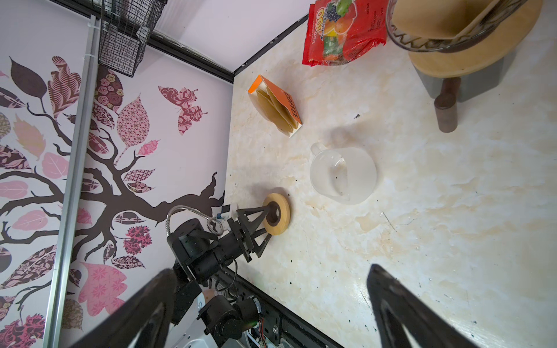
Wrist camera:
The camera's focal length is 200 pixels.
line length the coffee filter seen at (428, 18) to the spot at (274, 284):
55.9 centimetres
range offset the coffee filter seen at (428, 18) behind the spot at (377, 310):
11.8 centimetres
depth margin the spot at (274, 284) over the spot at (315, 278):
9.2 centimetres
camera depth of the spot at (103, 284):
58.3 centimetres
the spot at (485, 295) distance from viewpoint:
24.0 centimetres
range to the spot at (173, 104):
73.3 centimetres
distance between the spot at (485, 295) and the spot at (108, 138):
87.7 centimetres
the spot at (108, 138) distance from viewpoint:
60.6 centimetres
